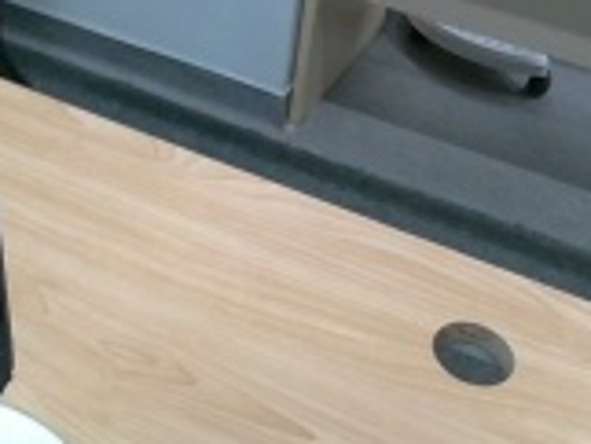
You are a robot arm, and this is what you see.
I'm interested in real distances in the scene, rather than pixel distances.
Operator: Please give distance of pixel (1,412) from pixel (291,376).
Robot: Close to 154 millimetres.
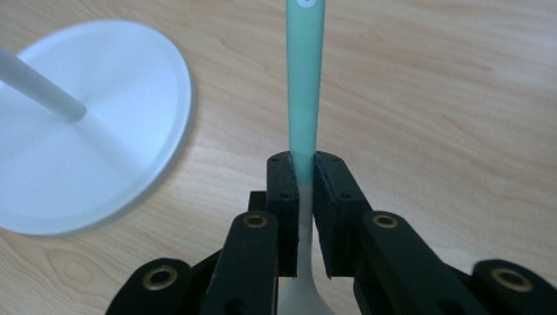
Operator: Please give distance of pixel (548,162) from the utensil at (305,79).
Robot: Close to 222 millimetres.
